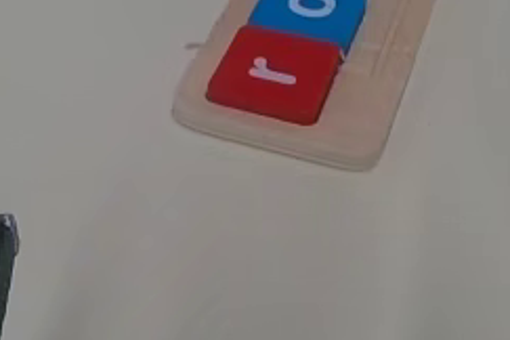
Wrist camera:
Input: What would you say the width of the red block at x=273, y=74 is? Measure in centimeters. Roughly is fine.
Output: Something like 3 centimeters.
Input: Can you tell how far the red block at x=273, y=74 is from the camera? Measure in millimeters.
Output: The camera is 219 millimeters from the red block at x=273, y=74.
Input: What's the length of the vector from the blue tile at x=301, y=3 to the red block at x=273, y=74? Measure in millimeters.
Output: I'd say 32 millimeters.
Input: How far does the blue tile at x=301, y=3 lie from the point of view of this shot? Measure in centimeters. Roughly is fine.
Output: It's roughly 24 centimeters from the lens.
